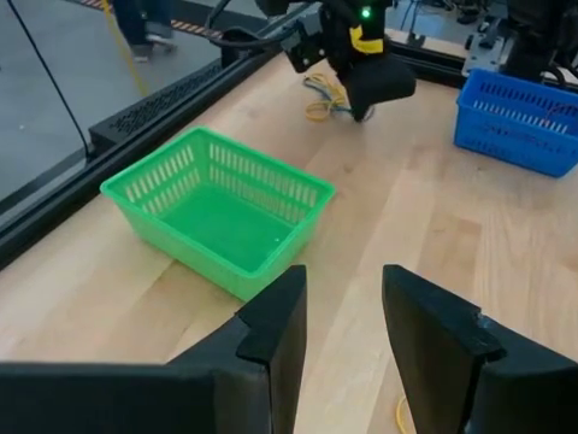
> Can you tell how far point (448,264) is from the camera?
Options: 33.5 cm | 16.0 cm | 70.2 cm
33.5 cm
> Need depth of point (484,116) from the camera.
Options: 25.9 cm | 41.7 cm
41.7 cm
> Who's farther from the camera here, point (561,310) or point (77,50)?
Options: point (561,310) | point (77,50)
point (77,50)
> Of the two, point (1,30) and point (164,163), which one is farther back?
Options: point (1,30) | point (164,163)
point (1,30)
> Point (164,163) and point (484,116): distance?
Options: 33.7 cm | 19.4 cm
33.7 cm
> distance from camera to point (143,169)?
Options: 55.2 cm | 91.8 cm | 33.2 cm
33.2 cm
> Between point (1,30) and point (77,50), what's the distance?
Options: 108.4 cm | 65.3 cm
65.3 cm
> Give the 3D distance separating point (143,169) and point (448,264).
Options: 58.0 cm | 27.3 cm | 12.9 cm | 123.0 cm
27.3 cm
